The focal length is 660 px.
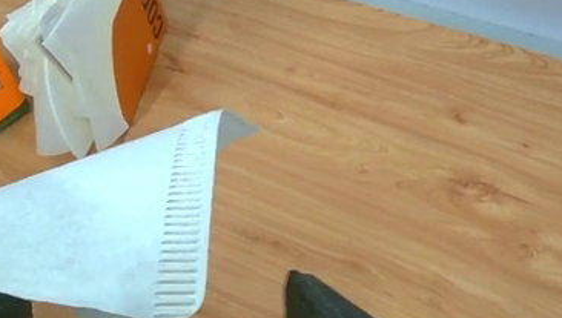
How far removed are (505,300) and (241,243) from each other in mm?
197

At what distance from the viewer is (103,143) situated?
57.5cm

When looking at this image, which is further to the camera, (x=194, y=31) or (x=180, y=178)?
(x=194, y=31)

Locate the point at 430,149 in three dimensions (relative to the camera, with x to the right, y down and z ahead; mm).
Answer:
(120, -6, 575)

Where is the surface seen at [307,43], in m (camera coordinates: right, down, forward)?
(0.022, -0.107, 0.642)

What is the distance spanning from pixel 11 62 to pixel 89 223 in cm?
55.2

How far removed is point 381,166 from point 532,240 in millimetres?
124

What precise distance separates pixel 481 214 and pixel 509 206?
0.86 inches

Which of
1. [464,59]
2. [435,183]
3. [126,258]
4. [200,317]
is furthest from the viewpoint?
[464,59]

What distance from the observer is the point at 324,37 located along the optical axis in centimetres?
64.6

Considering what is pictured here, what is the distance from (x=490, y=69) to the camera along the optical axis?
2.019 ft

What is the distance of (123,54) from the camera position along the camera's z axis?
1.879 ft

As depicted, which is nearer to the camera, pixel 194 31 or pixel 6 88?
pixel 6 88

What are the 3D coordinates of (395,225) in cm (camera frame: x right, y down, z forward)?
(8.7, 5.3, 53.8)

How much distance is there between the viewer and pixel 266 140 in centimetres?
58.6

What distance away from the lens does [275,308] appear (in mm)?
504

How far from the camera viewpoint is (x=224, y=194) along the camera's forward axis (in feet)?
1.835

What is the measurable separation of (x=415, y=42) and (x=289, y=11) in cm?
12.3

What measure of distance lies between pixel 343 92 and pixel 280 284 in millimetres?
190

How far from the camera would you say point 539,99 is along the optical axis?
0.596m

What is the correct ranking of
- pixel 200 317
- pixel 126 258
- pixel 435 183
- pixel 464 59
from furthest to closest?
pixel 464 59 > pixel 435 183 > pixel 200 317 > pixel 126 258

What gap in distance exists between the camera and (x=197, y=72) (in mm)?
632

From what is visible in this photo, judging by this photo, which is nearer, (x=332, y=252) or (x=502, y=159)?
(x=332, y=252)
